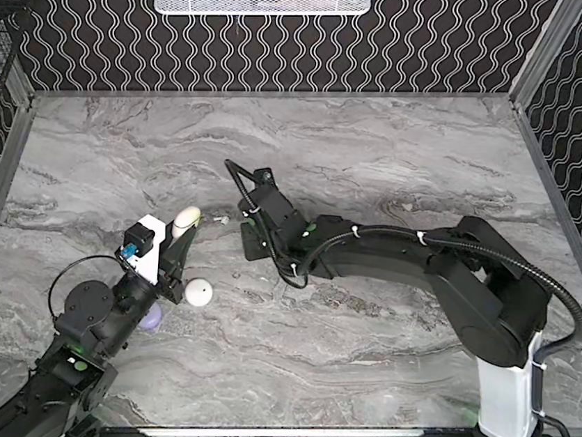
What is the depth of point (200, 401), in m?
0.818
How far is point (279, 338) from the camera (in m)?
0.879
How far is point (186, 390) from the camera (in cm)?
82.7
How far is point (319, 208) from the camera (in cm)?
104.3
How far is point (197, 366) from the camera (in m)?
0.848
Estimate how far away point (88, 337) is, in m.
0.600
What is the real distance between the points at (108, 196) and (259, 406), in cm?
49.1
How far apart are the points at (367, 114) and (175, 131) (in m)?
0.444
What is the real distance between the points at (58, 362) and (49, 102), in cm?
73.1
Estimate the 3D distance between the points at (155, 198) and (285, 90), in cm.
42.7
